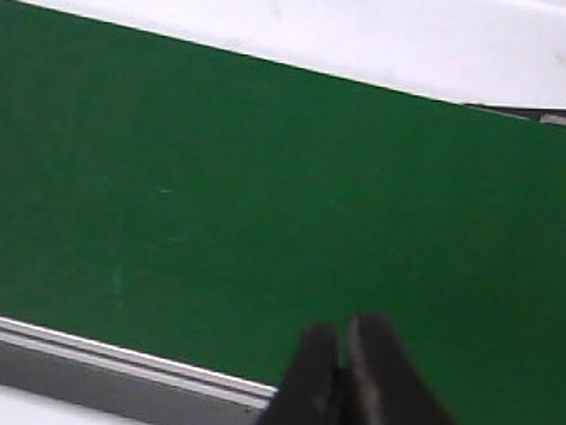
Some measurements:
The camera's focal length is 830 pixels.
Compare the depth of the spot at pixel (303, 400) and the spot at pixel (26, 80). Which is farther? the spot at pixel (26, 80)
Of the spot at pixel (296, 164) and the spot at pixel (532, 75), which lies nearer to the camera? the spot at pixel (296, 164)
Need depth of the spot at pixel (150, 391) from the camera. approx. 31.5 cm
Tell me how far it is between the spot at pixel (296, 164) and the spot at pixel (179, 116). approx. 5.4 cm
